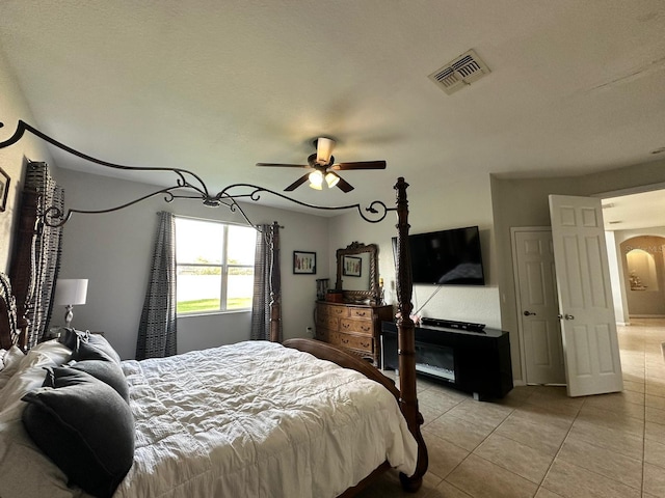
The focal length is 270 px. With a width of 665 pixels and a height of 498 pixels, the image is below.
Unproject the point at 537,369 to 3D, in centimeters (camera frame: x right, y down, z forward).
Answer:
(261, 154, 344)

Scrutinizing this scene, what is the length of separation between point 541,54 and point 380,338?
12.1 ft

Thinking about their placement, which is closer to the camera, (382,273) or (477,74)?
(477,74)

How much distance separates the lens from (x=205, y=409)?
1.49 meters

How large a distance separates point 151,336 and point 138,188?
2.04 meters

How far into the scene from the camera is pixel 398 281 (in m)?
1.89

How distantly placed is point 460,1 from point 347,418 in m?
2.20

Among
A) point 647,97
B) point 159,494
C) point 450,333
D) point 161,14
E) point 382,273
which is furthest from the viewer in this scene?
point 382,273

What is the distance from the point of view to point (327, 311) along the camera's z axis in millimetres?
5035

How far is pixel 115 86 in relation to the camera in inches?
74.3

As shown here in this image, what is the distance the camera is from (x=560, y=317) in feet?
10.5

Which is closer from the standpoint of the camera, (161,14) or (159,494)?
(159,494)

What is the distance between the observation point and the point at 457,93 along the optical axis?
1.97 metres

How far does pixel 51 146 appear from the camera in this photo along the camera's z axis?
9.20ft

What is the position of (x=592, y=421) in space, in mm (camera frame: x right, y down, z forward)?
(2448, 1627, 2543)

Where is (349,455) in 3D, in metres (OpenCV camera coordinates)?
(0.09, 1.07, 1.40)

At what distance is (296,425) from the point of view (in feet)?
4.34

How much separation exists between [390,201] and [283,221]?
6.68 feet

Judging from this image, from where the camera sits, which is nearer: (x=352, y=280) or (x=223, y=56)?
(x=223, y=56)

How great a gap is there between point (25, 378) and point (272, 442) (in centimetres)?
115

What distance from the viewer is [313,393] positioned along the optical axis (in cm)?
165

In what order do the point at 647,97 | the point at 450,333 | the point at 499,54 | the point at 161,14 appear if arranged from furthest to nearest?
the point at 450,333 → the point at 647,97 → the point at 499,54 → the point at 161,14

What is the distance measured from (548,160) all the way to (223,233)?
4.65 meters
